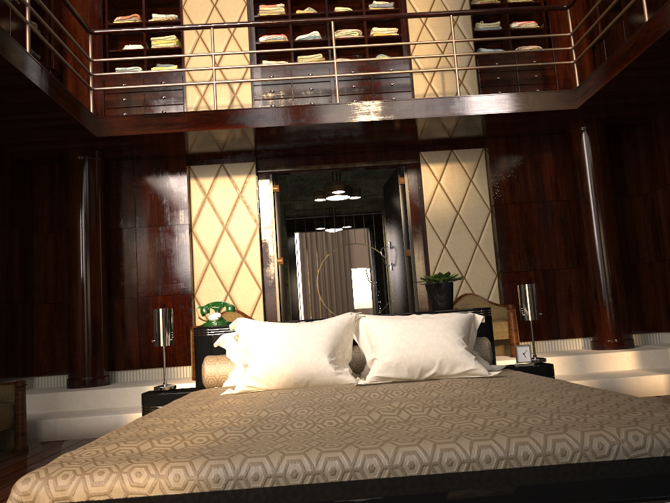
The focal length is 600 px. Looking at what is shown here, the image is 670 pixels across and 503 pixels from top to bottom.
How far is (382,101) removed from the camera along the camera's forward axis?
476cm

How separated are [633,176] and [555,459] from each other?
16.2 feet

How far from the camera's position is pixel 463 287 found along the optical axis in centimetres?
533

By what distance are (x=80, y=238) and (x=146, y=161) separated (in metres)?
0.92

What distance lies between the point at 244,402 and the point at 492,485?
1.14 metres

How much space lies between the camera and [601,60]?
5.59m

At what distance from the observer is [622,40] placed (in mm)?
5190

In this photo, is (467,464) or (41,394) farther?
(41,394)

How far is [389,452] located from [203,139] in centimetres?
414

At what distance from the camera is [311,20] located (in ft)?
16.0

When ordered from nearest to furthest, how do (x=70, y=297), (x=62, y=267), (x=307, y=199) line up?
(x=70, y=297), (x=62, y=267), (x=307, y=199)

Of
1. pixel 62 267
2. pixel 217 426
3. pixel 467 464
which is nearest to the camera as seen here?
pixel 467 464

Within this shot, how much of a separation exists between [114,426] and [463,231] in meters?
3.26

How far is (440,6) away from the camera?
5667 millimetres

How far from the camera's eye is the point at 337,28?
6012 mm

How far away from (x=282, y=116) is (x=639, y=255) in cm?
334

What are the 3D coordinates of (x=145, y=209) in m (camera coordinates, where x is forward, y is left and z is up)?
(5.26, 1.66, 0.36)

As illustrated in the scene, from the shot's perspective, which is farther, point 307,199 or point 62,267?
point 307,199

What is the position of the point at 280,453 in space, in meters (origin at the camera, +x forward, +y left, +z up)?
(1.17, 0.11, -0.39)

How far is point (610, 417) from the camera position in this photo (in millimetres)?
1290

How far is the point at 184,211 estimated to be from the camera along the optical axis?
5271 millimetres

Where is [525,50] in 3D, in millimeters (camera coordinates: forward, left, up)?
(4886, -1547, 1632)

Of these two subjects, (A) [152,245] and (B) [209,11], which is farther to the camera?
(B) [209,11]
